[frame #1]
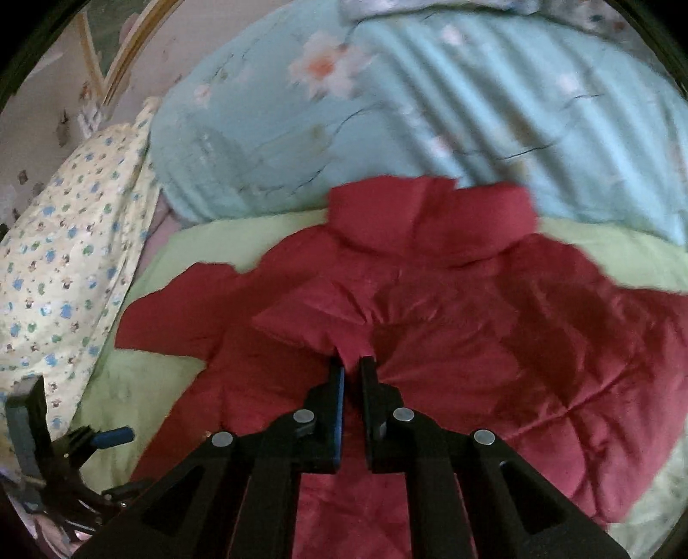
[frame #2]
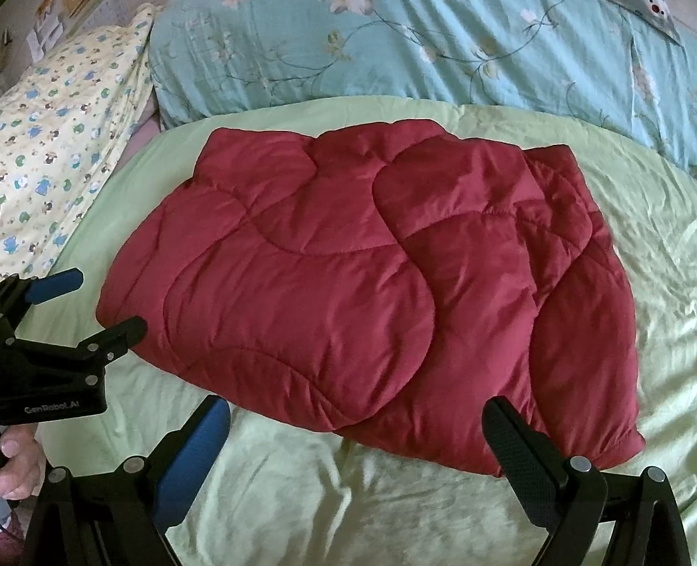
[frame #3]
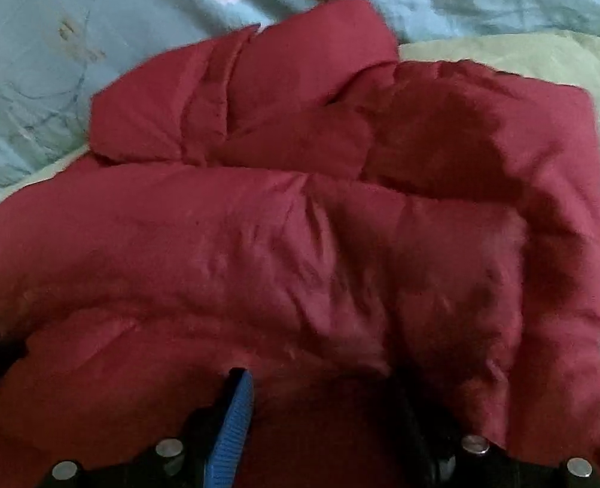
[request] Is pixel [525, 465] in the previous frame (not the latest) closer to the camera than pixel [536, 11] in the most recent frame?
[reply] yes
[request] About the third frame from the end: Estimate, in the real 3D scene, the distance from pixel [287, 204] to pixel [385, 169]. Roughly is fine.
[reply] 19 cm
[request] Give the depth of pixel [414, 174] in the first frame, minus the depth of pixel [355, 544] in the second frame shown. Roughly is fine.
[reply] 15 cm
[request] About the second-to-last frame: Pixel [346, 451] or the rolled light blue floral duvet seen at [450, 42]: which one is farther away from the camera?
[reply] the rolled light blue floral duvet seen at [450, 42]
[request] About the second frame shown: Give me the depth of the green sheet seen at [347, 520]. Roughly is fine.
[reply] 17 cm
